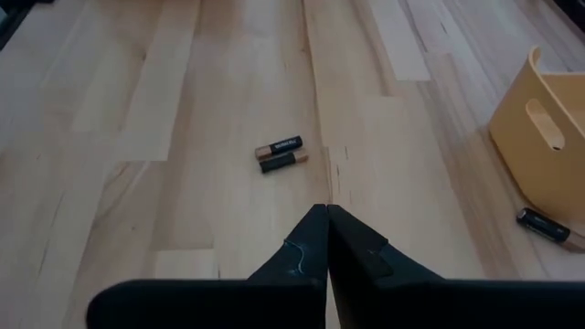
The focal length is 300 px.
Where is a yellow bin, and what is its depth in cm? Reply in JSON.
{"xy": [537, 123], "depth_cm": 24.0}
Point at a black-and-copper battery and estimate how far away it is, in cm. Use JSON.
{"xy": [279, 147], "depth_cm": 26.0}
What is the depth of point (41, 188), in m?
0.236
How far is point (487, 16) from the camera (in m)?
0.414
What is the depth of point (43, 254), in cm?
21.0
